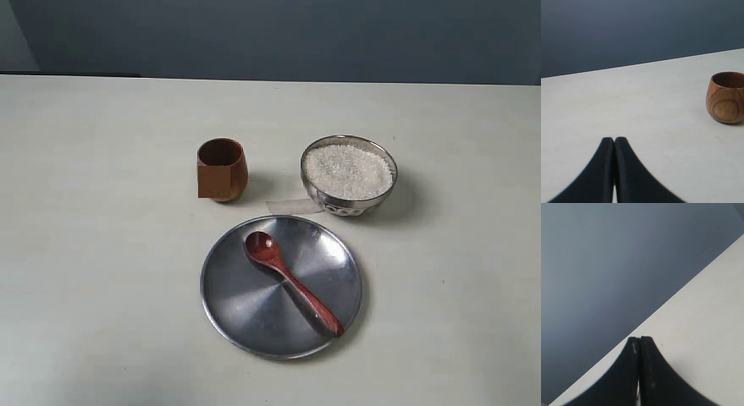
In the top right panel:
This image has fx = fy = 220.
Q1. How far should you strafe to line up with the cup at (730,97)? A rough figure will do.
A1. 19 cm right

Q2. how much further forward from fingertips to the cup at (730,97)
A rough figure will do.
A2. 24 cm

